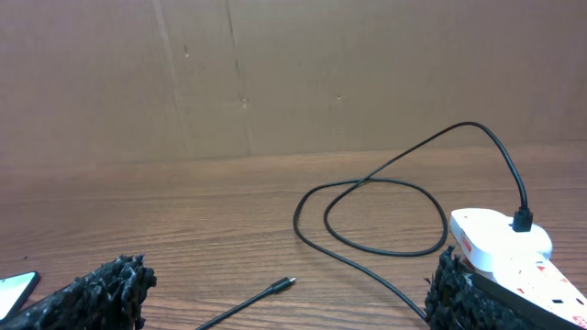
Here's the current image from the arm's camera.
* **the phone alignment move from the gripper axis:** Left: 32.9cm; down: 20.8cm
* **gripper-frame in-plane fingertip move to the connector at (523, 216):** Right: 22.0cm; down: 9.1cm
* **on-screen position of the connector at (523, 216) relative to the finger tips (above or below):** Above
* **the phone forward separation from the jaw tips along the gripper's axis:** 18.7cm
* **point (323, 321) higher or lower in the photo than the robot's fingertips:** Lower
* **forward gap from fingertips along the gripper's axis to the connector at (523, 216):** 16.4cm
